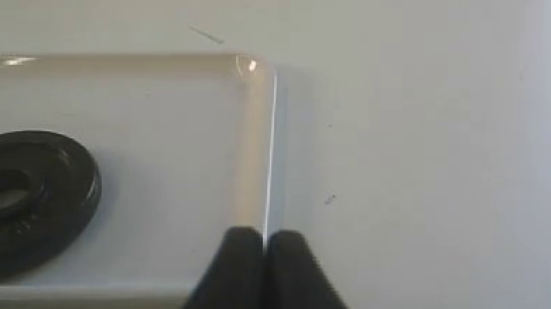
Prompt: What forward advance puts the fingertips level with the black plate at (x=2, y=202), in cm? Use a full sentence.
Response: Ignoring sideways offset, the black plate at (x=2, y=202) is ahead of the fingertips along the gripper's pointing direction by 22.3 centimeters.

Prompt: Work out how far left or right the black plate at (x=2, y=202) is from the claw. Use cm. Use a full sentence.
Response: Measured left/right from the fingertips, the black plate at (x=2, y=202) sits 13.4 centimeters to the left.

